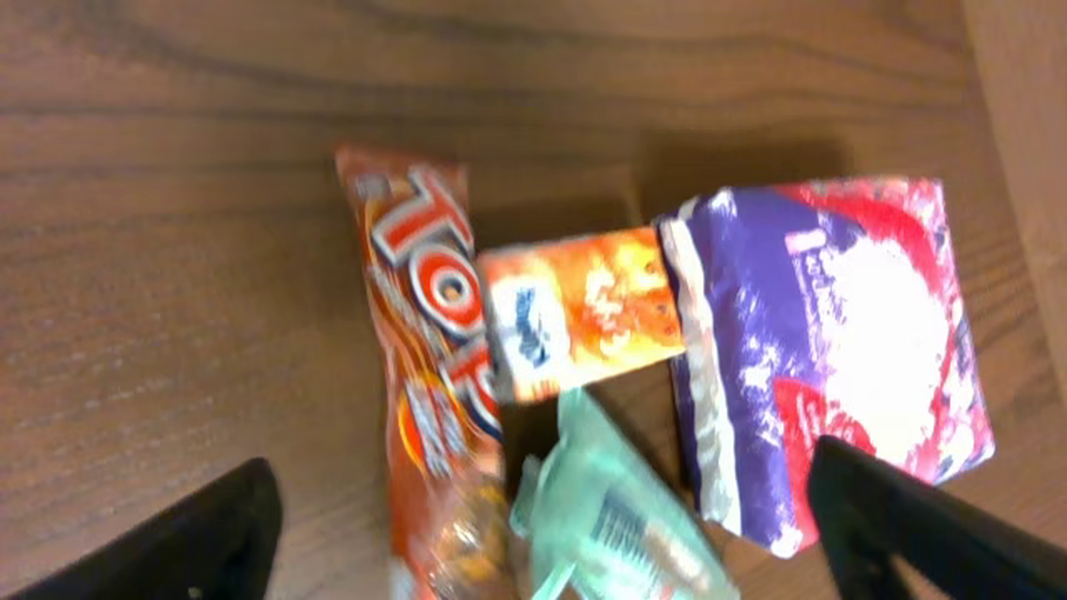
Question: To reach the snack bar wrapper at pixel x=812, y=269 starting at the small packet at pixel x=621, y=547, which would be the wrong way to move in the image, left or right?
Answer: Left

Question: For someone standing opposite the camera and facing it, is the small packet at pixel x=621, y=547 to their right or left of the snack bar wrapper at pixel x=812, y=269?
Answer: Right

